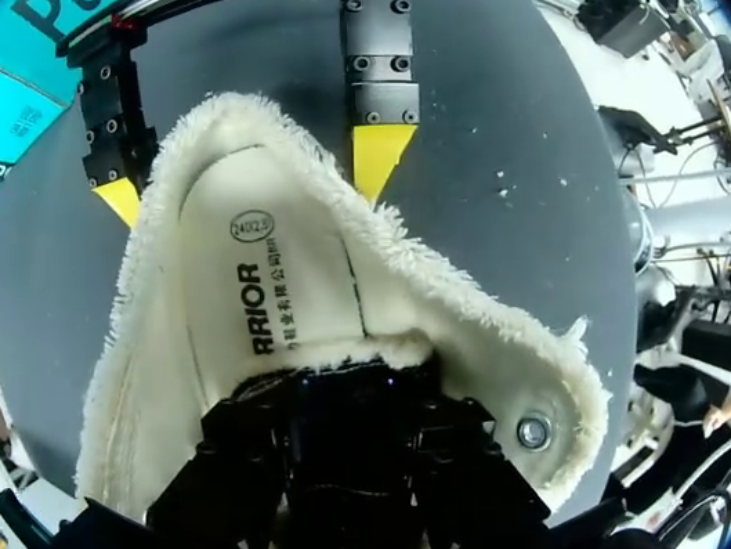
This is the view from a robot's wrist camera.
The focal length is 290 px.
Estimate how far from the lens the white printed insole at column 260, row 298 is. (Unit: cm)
9.8 cm
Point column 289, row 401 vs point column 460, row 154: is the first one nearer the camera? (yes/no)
yes
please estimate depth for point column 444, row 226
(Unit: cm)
12.8 cm
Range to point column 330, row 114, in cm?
12.3 cm
